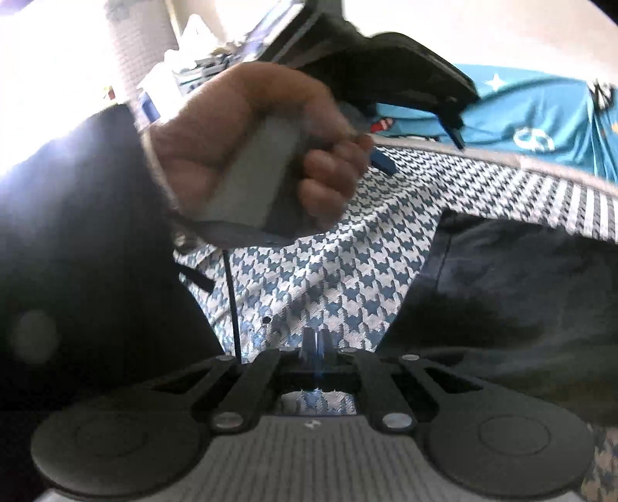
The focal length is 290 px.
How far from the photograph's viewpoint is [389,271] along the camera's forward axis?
258mm

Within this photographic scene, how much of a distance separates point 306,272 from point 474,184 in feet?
0.901

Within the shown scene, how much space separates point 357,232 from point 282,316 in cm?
13.2

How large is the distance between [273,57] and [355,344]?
0.636 feet

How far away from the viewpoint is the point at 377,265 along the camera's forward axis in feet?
0.880

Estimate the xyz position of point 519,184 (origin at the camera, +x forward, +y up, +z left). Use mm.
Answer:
(323, 120, -298)

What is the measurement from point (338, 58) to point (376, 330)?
0.187 metres

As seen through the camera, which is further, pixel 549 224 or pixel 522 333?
pixel 549 224

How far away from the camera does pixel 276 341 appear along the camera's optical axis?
220mm

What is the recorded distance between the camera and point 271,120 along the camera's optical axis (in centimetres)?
11.5

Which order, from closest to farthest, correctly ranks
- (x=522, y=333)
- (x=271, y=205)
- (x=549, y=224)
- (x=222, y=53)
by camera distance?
1. (x=271, y=205)
2. (x=522, y=333)
3. (x=549, y=224)
4. (x=222, y=53)

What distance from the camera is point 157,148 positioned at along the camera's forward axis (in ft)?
0.332

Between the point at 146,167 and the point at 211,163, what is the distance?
0.094 feet

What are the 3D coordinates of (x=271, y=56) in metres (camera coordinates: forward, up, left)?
(0.124, 0.114, 0.022)

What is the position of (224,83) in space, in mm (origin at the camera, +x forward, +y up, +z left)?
(104, 81, 39)

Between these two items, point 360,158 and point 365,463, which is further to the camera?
point 360,158

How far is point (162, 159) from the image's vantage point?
103 millimetres

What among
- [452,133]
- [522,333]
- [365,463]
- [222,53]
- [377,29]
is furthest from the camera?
[222,53]

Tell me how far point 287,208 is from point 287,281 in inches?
6.06

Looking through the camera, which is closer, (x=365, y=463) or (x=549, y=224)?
(x=365, y=463)

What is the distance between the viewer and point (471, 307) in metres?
0.195

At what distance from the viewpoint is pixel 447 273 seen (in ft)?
0.762

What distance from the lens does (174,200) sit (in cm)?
10.8
